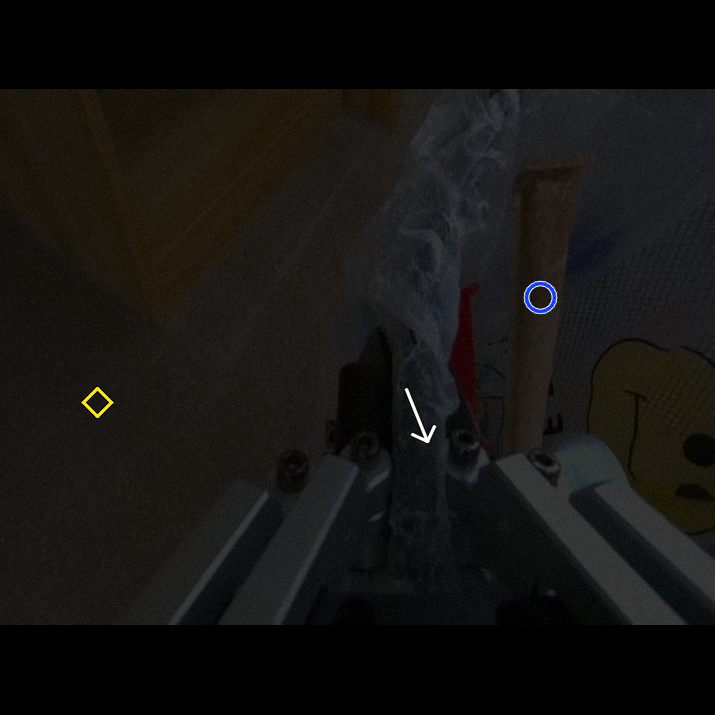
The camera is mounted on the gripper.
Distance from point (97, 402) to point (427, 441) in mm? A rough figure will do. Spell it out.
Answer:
five hundred forty-two millimetres
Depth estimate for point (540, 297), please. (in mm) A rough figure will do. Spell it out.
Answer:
one hundred forty-five millimetres
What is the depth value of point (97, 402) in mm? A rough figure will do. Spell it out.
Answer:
four hundred ninety millimetres
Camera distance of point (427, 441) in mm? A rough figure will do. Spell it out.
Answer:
ninety-seven millimetres
